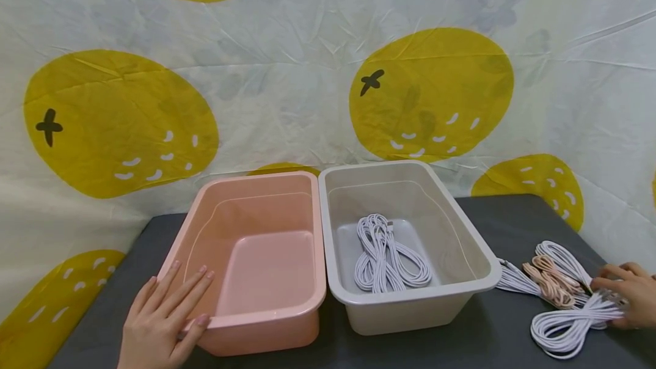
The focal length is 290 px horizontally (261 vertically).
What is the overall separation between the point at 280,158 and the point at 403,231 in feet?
1.131

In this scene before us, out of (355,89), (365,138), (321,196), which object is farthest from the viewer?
(365,138)

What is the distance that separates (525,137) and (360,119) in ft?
1.226

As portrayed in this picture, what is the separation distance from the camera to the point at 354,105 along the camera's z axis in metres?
0.601

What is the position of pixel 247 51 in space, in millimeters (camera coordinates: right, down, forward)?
(-150, -276, 530)

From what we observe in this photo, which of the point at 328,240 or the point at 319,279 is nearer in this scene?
the point at 319,279

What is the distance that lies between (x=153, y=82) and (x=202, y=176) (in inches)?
10.11

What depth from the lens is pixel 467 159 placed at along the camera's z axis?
67.8 centimetres

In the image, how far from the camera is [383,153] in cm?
67.8

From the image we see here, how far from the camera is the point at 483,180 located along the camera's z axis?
71.4cm

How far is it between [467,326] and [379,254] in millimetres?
191

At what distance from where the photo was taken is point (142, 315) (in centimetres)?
34.4

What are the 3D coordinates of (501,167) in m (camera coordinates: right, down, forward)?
(0.427, -0.047, 0.685)

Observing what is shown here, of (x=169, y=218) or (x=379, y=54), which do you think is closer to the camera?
(x=379, y=54)

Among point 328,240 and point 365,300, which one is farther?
point 328,240

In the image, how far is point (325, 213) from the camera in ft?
1.585

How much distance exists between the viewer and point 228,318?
350 mm

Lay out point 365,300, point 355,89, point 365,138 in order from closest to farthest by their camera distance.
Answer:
point 365,300 < point 355,89 < point 365,138

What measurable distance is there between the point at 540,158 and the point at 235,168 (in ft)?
2.405

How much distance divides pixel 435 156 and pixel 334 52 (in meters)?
0.352

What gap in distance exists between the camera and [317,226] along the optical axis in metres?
0.458

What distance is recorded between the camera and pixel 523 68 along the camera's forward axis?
519 millimetres

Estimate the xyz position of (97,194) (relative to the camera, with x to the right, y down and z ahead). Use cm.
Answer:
(-49.1, 2.3, 63.4)
